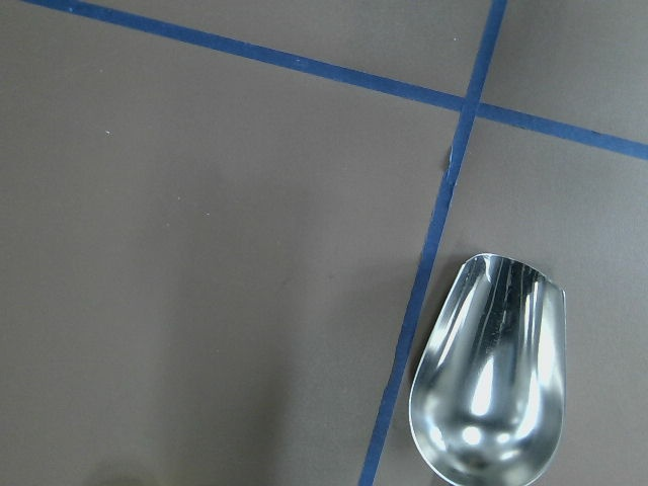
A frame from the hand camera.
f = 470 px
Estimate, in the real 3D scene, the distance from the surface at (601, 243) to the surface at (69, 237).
Around 375 mm.
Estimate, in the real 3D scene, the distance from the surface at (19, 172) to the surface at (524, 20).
Around 369 mm.
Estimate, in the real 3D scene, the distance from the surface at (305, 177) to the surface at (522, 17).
Around 184 mm.
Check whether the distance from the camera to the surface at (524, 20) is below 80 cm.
Yes.
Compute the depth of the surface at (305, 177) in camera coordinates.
Around 328 mm.
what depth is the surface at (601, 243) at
Around 324 mm.
